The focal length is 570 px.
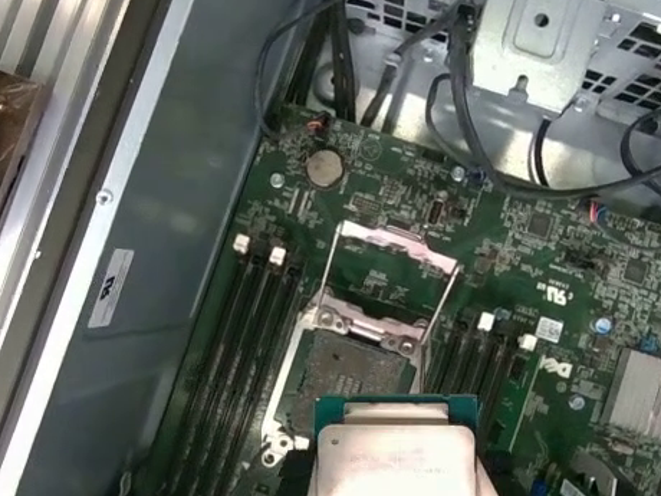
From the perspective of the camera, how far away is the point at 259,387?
0.313 metres

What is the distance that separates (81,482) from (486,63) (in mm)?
249

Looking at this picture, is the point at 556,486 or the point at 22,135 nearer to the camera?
the point at 556,486

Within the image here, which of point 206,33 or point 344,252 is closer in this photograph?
point 206,33

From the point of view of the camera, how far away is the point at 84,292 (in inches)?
6.84

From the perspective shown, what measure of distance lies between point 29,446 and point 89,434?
72mm

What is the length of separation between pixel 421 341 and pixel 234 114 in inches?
5.91

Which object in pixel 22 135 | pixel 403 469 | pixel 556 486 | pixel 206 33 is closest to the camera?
pixel 403 469

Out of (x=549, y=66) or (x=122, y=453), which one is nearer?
(x=549, y=66)

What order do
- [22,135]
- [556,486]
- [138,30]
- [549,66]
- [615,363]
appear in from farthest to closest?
[22,135]
[615,363]
[556,486]
[549,66]
[138,30]

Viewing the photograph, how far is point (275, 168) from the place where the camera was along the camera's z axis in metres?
0.324

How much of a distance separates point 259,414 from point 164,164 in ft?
0.519

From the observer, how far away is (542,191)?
0.301m

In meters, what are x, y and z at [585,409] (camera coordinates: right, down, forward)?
(0.138, 0.087, 0.299)

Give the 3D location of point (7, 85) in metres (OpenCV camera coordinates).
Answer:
(-0.193, -0.098, 0.353)

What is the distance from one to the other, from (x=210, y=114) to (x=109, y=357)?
0.352 ft

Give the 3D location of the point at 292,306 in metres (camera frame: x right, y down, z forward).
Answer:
(-0.021, 0.032, 0.316)

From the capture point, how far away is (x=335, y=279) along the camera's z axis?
316mm

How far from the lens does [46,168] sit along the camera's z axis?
1.178ft

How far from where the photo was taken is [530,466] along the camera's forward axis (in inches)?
11.79

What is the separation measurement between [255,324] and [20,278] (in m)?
0.154

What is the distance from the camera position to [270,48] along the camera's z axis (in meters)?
0.288

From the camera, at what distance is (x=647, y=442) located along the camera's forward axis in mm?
295
